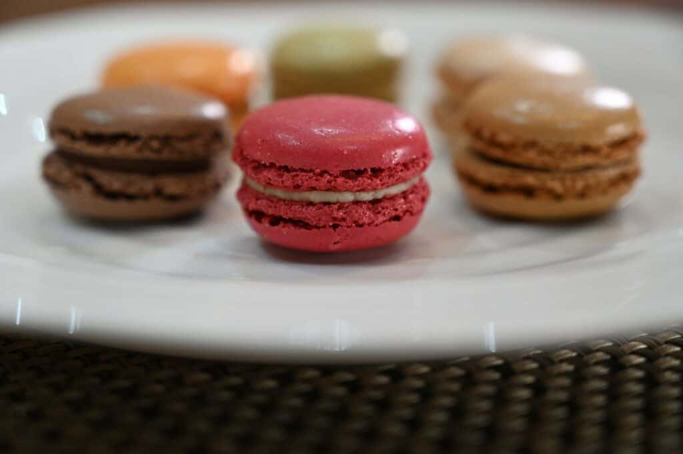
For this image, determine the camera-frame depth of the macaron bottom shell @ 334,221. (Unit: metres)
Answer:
Around 0.271 m.
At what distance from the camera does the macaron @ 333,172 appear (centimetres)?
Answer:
I'd estimate 26.6 cm.
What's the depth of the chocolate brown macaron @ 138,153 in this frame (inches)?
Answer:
11.4 in.
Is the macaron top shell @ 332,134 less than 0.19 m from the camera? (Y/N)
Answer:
N.
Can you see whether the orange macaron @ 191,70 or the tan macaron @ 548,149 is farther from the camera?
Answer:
My answer is the orange macaron.
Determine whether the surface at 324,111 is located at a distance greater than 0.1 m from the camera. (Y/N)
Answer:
Y.
